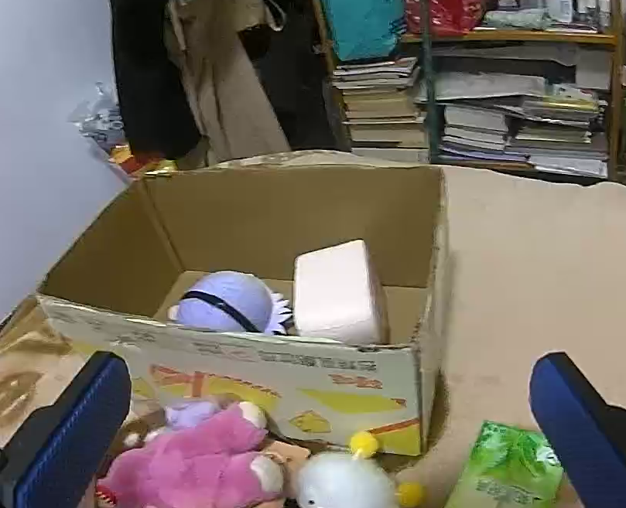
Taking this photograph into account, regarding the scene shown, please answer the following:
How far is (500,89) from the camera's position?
0.98 m

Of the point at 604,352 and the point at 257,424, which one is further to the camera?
the point at 604,352

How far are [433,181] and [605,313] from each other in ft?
0.55

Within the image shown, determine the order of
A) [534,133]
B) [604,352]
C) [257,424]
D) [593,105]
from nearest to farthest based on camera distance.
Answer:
[257,424] < [604,352] < [593,105] < [534,133]

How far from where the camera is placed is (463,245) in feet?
1.32

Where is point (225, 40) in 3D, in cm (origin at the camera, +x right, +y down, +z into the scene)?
(-21.7, -51.4, 106.3)

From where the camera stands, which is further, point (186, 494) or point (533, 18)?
point (533, 18)

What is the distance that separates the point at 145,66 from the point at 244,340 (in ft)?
3.25

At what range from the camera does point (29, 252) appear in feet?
3.77

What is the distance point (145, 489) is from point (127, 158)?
108.0 centimetres

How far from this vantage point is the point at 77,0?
105.4 centimetres

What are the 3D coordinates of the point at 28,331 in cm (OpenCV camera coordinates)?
(-31.3, 9.0, 45.4)

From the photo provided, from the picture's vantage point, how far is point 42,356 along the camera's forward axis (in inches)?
16.51

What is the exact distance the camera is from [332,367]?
217 millimetres

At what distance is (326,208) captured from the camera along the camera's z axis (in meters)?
0.34

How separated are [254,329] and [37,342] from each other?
270 millimetres

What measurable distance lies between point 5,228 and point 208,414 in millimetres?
1109

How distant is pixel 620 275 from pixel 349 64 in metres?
0.90

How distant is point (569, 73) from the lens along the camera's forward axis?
92.8cm

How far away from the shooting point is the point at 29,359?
41.8 cm

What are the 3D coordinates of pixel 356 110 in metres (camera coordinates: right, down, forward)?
(0.106, -0.353, 1.134)

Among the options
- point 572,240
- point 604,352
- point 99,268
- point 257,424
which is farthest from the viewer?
point 572,240

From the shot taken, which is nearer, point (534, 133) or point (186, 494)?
point (186, 494)
